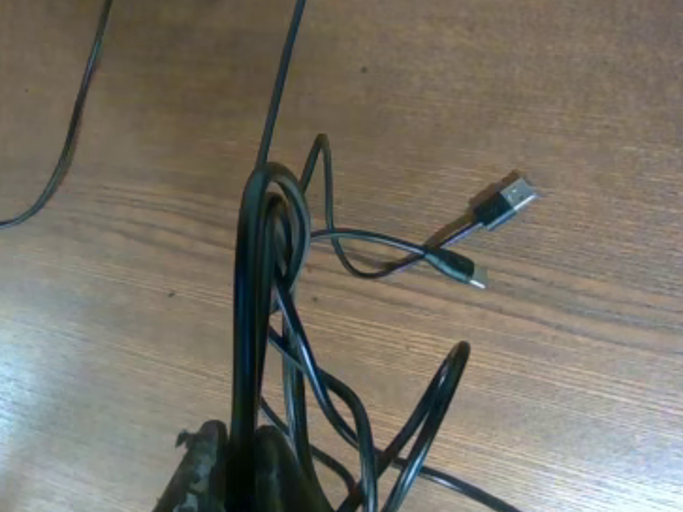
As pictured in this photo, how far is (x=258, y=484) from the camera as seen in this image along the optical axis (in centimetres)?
7.2

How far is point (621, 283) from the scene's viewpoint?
0.32 m

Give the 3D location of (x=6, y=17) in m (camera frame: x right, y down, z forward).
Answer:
(-0.223, -0.160, 0.373)

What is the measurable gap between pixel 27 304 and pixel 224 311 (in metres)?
0.14

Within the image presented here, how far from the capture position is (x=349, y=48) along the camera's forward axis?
335 millimetres

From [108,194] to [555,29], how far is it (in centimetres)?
26.8

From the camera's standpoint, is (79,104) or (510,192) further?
(79,104)

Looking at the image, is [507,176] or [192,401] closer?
[507,176]

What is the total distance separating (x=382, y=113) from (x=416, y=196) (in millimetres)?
48

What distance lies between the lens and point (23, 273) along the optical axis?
385 millimetres

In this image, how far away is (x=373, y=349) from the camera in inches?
13.55

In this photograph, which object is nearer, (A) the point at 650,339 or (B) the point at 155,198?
(A) the point at 650,339

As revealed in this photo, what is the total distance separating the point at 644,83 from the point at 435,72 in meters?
0.10

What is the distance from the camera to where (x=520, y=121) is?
12.67 inches

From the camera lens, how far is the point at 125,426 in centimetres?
37.8

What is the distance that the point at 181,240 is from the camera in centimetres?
36.1

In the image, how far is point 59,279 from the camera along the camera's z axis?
0.38 meters

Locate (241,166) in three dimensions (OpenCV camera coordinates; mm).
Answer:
(-59, -52, 351)

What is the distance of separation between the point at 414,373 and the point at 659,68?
0.19 metres

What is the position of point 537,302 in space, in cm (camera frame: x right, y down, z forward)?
(9.7, 2.3, 32.7)
